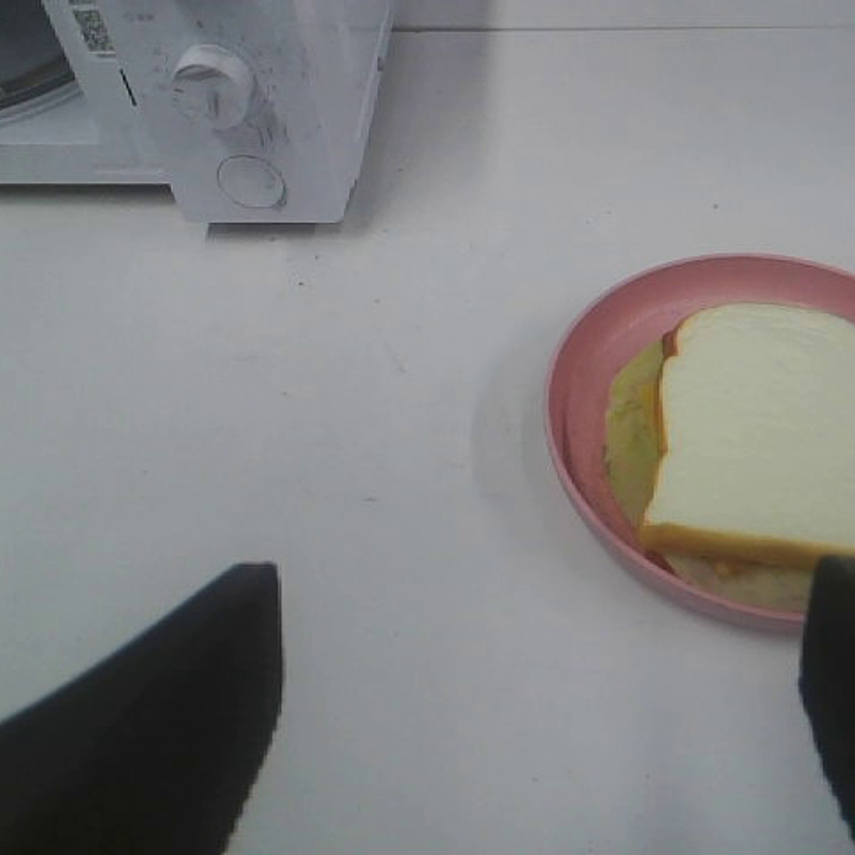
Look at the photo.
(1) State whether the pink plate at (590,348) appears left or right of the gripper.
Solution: Right.
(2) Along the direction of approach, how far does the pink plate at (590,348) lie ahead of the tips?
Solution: 32.6 centimetres.
